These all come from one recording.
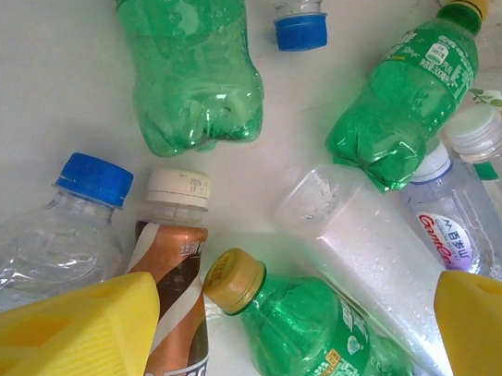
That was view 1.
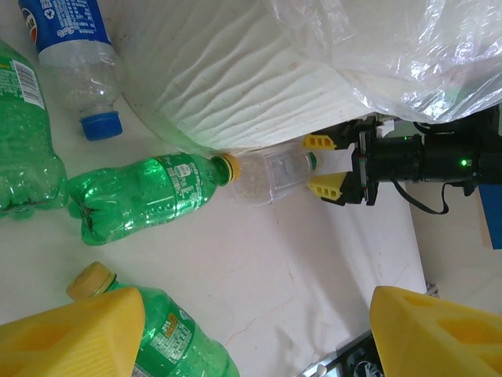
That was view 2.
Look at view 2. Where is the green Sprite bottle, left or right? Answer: left
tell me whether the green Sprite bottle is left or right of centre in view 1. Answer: right
